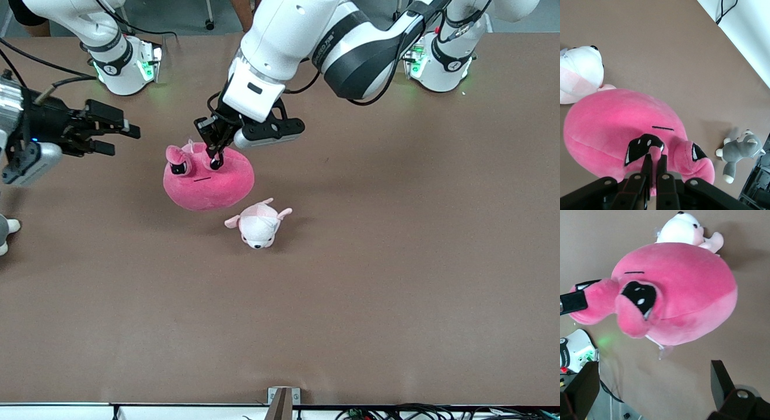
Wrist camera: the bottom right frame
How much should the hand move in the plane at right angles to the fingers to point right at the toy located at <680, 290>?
Right 2.3 centimetres, up 4.6 centimetres.
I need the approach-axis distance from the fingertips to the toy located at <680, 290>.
7.7 centimetres.
